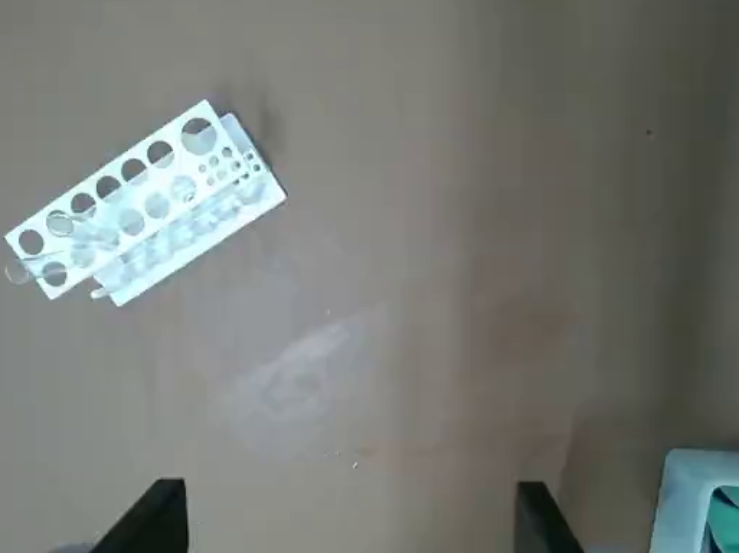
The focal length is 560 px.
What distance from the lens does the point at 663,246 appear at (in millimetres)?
583

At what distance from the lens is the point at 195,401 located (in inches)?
24.72

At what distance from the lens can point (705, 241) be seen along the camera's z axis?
58.1cm

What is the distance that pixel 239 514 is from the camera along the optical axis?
64.9 cm

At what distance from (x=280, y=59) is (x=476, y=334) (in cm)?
34.7

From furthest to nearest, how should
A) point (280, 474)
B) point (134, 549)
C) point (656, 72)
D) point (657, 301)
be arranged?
point (280, 474)
point (657, 301)
point (656, 72)
point (134, 549)

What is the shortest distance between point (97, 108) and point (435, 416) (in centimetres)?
48.1

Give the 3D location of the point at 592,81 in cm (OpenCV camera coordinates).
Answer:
(22.2, -19.4, 56.0)

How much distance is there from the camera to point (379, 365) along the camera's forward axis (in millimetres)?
614

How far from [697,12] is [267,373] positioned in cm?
57.2

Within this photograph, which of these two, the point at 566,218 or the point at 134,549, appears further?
the point at 566,218

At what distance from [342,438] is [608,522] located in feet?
1.088

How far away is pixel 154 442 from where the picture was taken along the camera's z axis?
63.8cm

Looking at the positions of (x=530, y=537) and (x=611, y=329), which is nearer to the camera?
(x=530, y=537)

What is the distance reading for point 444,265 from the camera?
1.950ft

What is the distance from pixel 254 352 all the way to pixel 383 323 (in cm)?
14.7

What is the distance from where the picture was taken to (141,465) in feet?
2.109

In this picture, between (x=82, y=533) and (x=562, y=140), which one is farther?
(x=82, y=533)

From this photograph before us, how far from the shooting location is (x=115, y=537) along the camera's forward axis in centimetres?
15.2

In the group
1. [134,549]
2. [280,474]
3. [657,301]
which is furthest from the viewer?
[280,474]

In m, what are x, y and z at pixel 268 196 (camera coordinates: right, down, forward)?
(-0.104, -0.082, 0.585)

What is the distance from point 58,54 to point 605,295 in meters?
0.613

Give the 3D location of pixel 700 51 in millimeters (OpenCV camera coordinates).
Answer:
(327, -223, 552)
